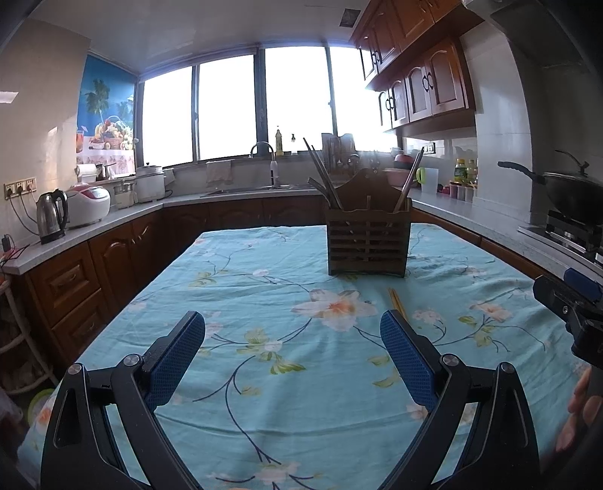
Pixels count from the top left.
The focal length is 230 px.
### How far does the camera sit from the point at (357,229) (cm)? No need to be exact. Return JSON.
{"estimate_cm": 37}

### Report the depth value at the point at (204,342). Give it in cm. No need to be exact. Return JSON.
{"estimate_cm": 24}

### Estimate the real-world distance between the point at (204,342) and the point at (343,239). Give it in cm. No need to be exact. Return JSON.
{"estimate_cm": 27}

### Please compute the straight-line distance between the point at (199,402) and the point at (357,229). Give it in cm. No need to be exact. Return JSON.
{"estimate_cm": 33}

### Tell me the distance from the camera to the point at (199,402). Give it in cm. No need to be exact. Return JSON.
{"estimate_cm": 16}

